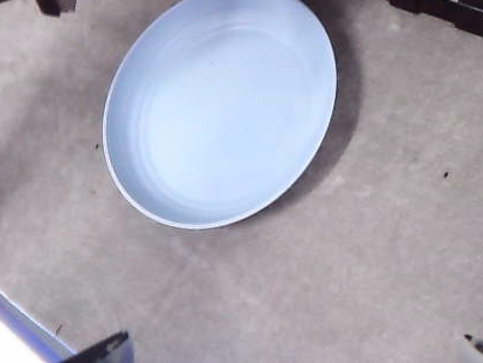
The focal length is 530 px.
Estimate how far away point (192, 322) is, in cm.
40.0
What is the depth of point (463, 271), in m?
0.341
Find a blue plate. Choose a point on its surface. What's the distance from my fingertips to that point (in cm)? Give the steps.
Where the fingertips would meet: at (303, 346), depth ≈ 13.4 cm
Blue plate: at (222, 104), depth ≈ 42.7 cm
Ahead = object depth - fingertip depth = 42.7 - 13.4 = 29.3 cm
Right of the fingertips ≈ -6.6 cm
Down from the fingertips ≈ -13.9 cm
Distance = sqrt(ahead^2 + right^2 + down^2) = sqrt(29.3^2 + (-6.6)^2 + (-13.9)^2) = 33.1 cm
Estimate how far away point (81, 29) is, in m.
0.500
